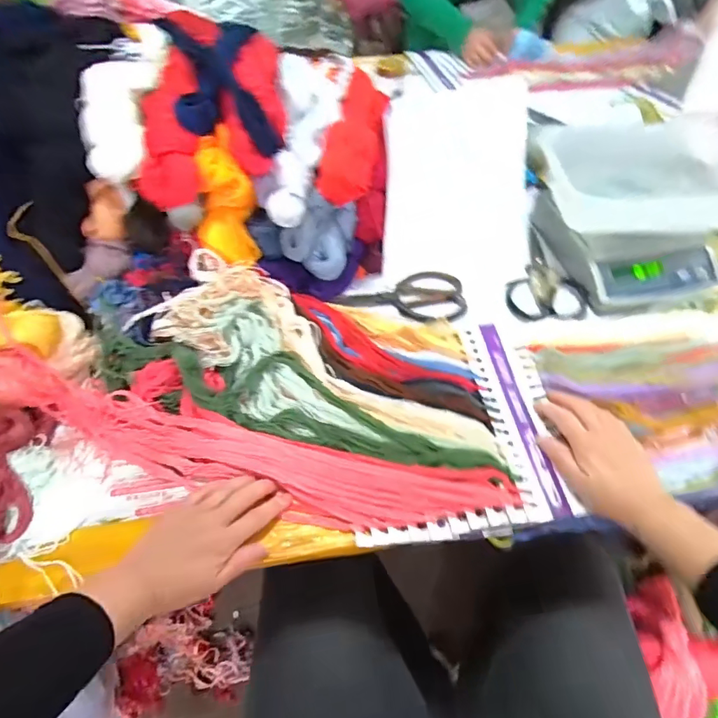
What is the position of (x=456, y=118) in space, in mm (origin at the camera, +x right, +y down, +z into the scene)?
(217, -536, 1075)

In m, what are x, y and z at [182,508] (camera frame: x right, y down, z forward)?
(-0.169, 0.143, 0.462)

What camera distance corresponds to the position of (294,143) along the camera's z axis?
0.624 meters

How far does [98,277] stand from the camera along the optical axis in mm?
631

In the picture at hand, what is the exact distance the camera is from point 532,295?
2.304 ft

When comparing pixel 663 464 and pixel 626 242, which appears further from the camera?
pixel 626 242

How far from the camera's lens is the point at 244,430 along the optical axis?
53.7cm

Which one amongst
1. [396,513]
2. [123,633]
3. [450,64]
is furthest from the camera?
[450,64]

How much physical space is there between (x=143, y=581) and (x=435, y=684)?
538 millimetres

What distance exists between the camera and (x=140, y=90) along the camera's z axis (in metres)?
0.599

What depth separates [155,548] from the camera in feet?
1.424

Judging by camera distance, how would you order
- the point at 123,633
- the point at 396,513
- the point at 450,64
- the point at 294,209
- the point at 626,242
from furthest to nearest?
1. the point at 450,64
2. the point at 626,242
3. the point at 294,209
4. the point at 396,513
5. the point at 123,633

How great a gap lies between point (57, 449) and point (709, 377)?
2.468 feet

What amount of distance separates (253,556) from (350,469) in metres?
0.128

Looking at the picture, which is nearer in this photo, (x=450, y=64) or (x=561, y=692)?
(x=561, y=692)

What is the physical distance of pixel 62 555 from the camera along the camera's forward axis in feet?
1.582

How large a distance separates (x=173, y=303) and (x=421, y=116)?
78.1 cm

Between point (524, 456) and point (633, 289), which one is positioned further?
point (633, 289)

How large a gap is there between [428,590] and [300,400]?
2.266ft

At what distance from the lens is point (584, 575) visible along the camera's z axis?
1.933 ft

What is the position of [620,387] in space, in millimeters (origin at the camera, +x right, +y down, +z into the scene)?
(297, 33, 549)

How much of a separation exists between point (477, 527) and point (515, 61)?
3.916 ft

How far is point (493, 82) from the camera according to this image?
3.724ft
